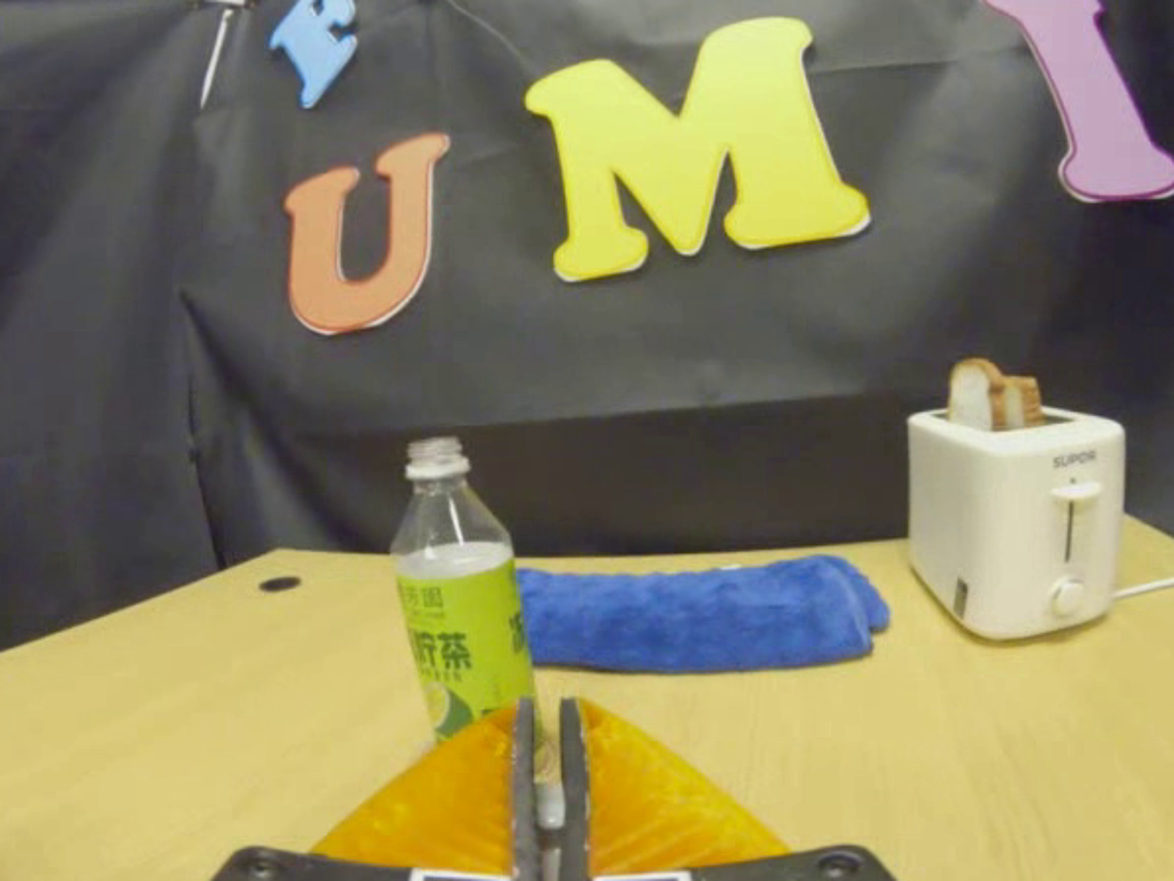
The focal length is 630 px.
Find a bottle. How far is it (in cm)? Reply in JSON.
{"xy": [461, 611], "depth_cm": 28.4}
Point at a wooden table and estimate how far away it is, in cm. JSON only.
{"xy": [113, 787], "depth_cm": 27.1}
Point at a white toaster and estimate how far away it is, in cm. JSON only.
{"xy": [1015, 521], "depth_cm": 32.4}
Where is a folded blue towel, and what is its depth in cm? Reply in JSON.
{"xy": [698, 615], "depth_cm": 47.9}
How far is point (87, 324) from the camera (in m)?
0.89
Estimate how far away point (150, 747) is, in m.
0.33
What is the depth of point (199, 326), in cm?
99.3
